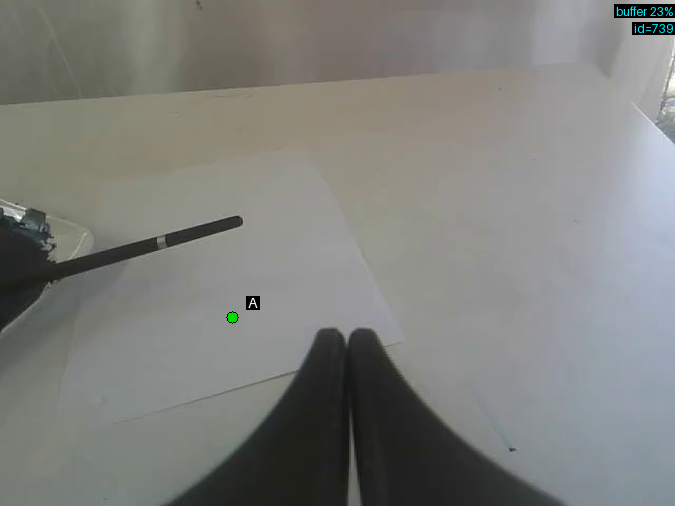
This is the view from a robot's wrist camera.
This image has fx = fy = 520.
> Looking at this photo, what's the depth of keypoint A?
It's about 359 mm away.
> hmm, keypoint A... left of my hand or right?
Confirmed: left.
